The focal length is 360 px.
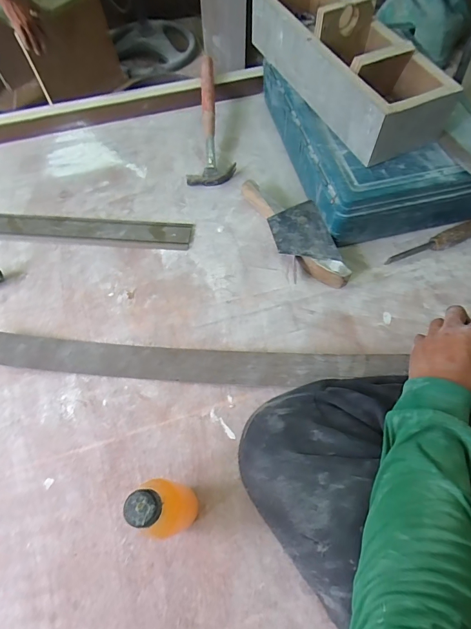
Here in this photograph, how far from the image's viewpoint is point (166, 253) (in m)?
0.662

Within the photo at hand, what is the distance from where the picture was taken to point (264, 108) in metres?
0.841

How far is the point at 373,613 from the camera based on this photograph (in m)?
0.277

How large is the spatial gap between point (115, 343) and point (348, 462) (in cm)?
38.8

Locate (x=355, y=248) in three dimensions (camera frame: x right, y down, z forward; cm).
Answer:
(21.7, -11.9, 65.5)

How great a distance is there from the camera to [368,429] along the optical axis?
0.400 meters

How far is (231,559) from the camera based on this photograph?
451 mm

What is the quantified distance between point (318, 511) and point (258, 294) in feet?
1.152

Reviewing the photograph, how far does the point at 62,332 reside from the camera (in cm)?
60.0

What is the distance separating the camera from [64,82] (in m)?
1.348

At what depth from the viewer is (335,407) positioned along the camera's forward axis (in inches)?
16.18

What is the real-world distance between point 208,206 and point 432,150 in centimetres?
40.1

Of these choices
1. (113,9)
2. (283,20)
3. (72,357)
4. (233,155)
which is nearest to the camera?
(72,357)

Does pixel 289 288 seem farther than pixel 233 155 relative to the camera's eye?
No

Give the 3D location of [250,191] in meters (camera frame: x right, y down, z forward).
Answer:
(0.029, -0.232, 0.685)

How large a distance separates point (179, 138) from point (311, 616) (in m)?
0.863

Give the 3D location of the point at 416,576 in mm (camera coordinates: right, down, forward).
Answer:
(141, 203, 282)

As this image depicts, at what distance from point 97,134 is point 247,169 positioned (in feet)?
1.173

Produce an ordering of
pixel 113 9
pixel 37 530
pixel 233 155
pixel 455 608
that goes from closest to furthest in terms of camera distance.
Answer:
pixel 455 608 < pixel 37 530 < pixel 233 155 < pixel 113 9

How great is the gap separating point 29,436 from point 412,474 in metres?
0.498

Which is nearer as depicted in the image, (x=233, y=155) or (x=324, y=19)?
(x=324, y=19)

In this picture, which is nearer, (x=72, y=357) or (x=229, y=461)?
(x=229, y=461)

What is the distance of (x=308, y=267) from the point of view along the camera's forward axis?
62.5cm
